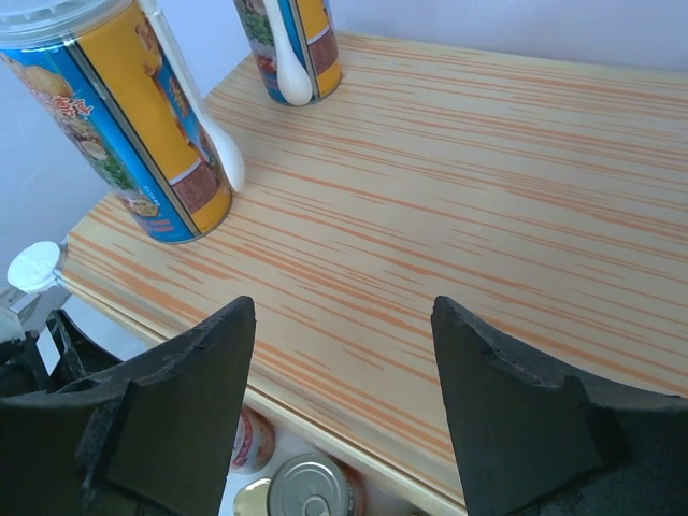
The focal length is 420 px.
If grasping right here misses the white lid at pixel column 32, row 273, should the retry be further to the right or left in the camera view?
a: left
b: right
a
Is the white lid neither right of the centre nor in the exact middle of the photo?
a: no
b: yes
b
